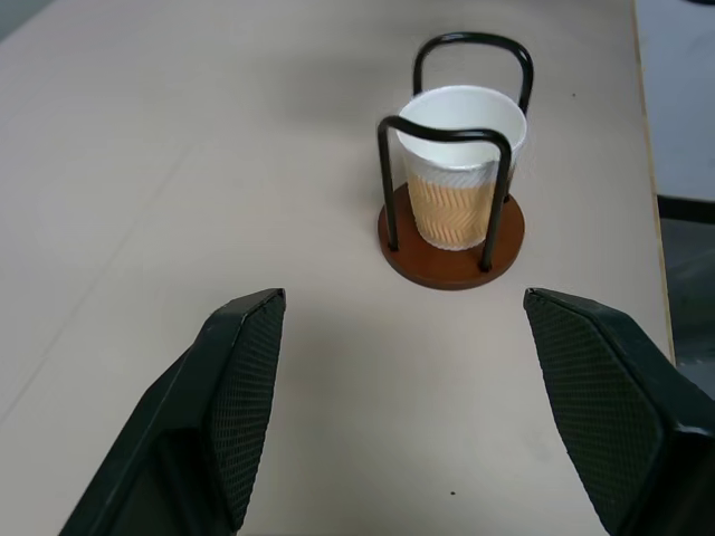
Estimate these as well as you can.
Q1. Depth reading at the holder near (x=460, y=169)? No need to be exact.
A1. 9 inches.

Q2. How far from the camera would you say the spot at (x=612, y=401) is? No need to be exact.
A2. 3 inches.

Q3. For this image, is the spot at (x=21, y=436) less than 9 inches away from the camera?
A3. No.

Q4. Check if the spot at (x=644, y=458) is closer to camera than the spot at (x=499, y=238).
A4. Yes.

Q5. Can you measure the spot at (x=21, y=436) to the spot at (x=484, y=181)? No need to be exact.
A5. 13 inches.

